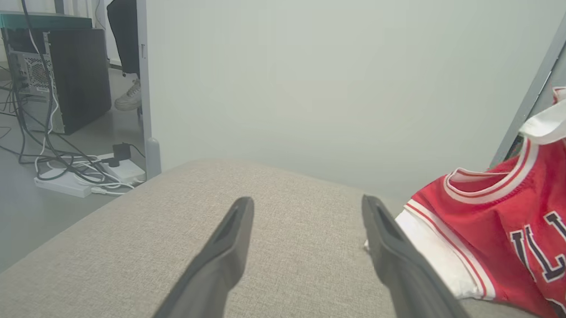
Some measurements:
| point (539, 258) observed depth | 22 centimetres |
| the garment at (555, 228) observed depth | 22 centimetres |
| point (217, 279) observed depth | 7 centimetres |
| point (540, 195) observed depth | 22 centimetres |
